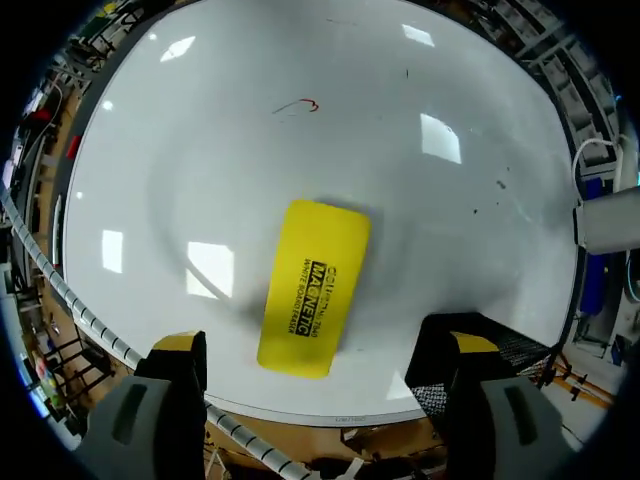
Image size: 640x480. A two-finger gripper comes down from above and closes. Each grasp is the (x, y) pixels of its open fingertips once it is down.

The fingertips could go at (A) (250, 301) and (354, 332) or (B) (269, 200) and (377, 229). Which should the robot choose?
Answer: A

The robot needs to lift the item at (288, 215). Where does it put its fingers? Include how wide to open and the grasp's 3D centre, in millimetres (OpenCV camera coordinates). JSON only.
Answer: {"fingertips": [[258, 278], [359, 302]], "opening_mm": 70, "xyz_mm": [-11, 31, 138]}

